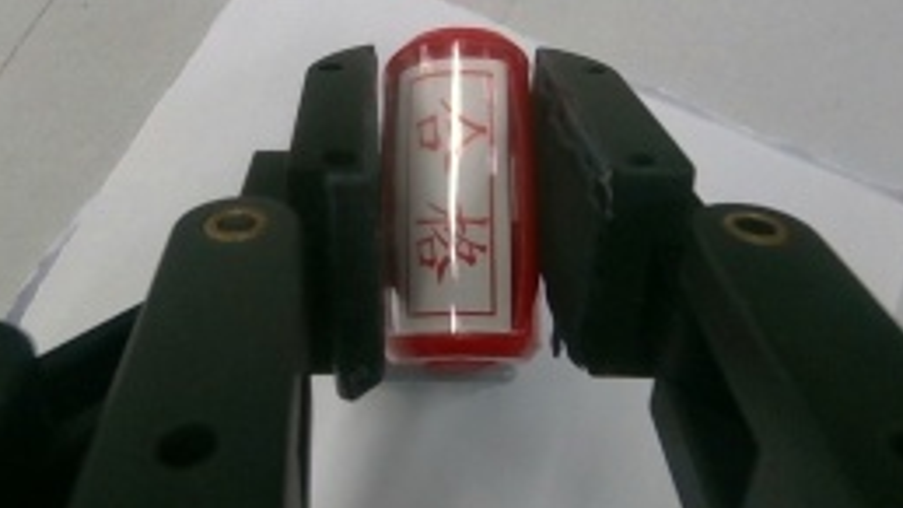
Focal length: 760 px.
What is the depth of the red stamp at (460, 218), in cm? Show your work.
Physical size ≈ 4.7 cm
Opposite edges: (460, 29), (460, 362)
Apparent size = 362 - 29 = 333 px
Depth = focal length * physical size / apparent size = 760 * 4.7 / 333 = 10.7 cm
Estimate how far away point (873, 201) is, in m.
0.156
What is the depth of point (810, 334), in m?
0.064
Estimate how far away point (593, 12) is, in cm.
16.9
